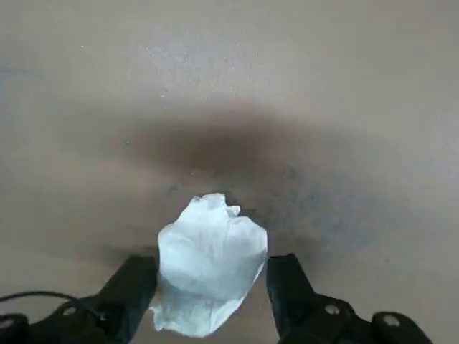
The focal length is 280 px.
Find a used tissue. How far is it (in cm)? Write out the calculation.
Position in the image: (211, 254)
Edge pixels: (158, 237), (242, 302)
Apparent size = √((242 − 158)² + (302 − 237)²) = 106 px
True size ≈ 5.2 cm
Distance from the camera = focal length × true size ÷ apparent size = 280 × 5.2 ÷ 106 = 13.7 cm
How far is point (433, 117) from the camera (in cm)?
14.8
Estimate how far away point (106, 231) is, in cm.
16.1
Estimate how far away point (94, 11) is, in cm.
13.3
